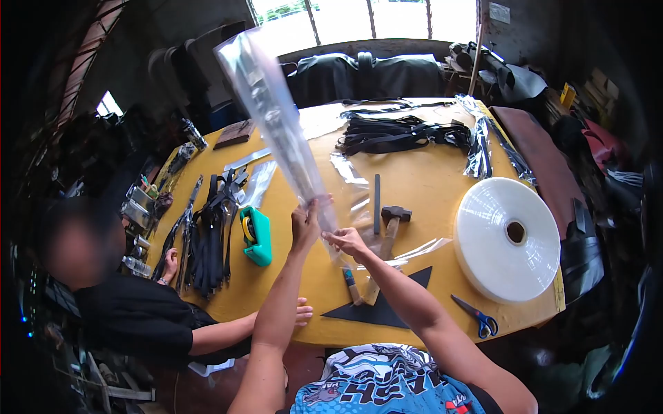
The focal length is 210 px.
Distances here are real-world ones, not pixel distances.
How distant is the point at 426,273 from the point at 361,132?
681 millimetres

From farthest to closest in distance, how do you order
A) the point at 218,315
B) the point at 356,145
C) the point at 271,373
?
1. the point at 356,145
2. the point at 218,315
3. the point at 271,373

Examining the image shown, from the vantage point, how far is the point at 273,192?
106.9cm

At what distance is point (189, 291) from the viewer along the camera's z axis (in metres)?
0.718

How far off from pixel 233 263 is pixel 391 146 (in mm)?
835

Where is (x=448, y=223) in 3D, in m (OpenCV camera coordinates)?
(0.396, 0.041, 0.669)

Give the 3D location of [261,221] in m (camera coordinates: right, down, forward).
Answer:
(-0.272, 0.034, 0.758)

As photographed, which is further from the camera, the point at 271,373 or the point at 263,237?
the point at 263,237

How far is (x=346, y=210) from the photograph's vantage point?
30.24 inches

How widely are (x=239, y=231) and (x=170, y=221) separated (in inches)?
21.88

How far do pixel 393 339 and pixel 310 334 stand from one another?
25.3 cm

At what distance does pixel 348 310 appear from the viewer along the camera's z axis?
590mm

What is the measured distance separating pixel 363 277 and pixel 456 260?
307 mm

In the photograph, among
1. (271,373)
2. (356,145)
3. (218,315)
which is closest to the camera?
(271,373)

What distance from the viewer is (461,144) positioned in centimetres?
84.0

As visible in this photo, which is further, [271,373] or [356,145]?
[356,145]

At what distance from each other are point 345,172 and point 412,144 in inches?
13.56

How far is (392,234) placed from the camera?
659 millimetres

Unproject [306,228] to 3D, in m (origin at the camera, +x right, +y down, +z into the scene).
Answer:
(-0.059, 0.032, 0.435)

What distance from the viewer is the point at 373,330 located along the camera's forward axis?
0.540 meters

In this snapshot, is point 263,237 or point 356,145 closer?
point 263,237

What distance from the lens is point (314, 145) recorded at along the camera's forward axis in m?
1.042

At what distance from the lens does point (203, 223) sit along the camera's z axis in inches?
34.81
